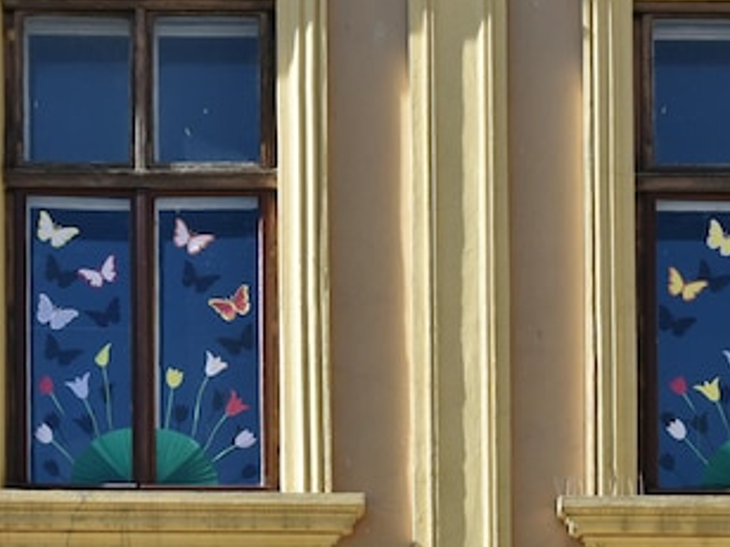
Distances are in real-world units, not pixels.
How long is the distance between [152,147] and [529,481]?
5.63 feet

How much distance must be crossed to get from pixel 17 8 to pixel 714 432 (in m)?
2.78

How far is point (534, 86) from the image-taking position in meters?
12.3

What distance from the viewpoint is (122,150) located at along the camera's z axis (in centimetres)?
1236

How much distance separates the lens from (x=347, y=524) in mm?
12011

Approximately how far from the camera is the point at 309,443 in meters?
12.1

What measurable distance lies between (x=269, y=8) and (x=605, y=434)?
1.86m

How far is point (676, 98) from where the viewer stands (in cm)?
1237

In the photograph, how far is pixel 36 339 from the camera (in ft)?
40.5

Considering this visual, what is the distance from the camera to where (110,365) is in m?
12.3

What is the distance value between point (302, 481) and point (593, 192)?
4.51ft

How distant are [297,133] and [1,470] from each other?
1.50 metres

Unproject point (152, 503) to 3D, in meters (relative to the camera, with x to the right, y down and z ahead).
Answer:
(-0.70, 0.76, 11.96)

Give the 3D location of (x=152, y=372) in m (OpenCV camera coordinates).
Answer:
(-0.72, 0.34, 12.31)

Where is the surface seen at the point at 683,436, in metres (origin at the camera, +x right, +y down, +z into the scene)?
(1.08, 0.55, 12.25)

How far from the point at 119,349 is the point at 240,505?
767 mm

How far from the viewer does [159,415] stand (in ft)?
40.3

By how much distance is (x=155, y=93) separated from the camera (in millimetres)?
12377
